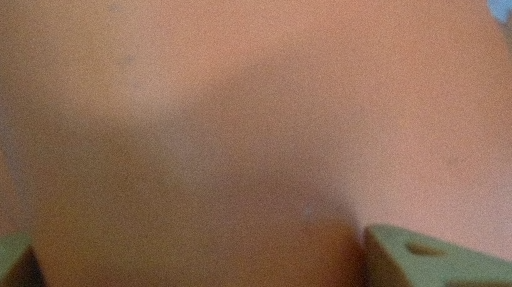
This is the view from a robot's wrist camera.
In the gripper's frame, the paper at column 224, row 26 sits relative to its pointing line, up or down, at 4.5 cm up.
